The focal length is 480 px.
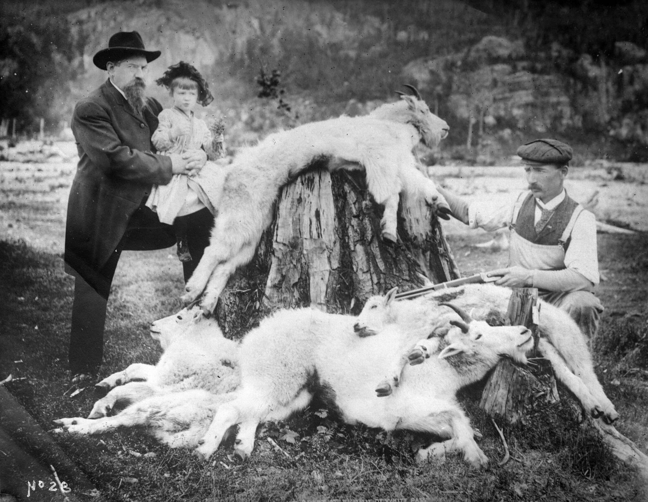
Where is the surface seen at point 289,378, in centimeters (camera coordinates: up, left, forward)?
(-98, 26, 367)

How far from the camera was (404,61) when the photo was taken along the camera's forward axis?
4.20 m

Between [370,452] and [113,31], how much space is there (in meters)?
4.00

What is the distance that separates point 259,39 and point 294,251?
186 cm

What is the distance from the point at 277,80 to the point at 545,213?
2.50 meters

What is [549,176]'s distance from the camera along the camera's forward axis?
3.94 m

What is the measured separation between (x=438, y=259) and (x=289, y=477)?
2.07 m

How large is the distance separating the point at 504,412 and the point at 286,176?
97.9 inches

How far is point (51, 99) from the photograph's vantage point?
4.10m

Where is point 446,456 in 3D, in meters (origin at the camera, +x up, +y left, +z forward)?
(-1.49, -0.89, 3.48)

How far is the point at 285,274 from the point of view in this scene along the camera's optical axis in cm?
393

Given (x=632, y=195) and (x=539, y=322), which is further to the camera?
(x=632, y=195)

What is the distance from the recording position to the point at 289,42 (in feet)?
13.7

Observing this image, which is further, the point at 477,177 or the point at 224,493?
the point at 477,177

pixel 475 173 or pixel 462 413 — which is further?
pixel 475 173

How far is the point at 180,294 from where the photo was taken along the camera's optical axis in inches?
163

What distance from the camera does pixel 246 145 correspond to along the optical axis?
4109 mm

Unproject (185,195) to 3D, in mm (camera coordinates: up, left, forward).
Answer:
(456, 1141, 3951)

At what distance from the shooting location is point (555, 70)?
4.27 metres

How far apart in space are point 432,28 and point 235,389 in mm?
3476

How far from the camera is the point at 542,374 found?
12.0 feet
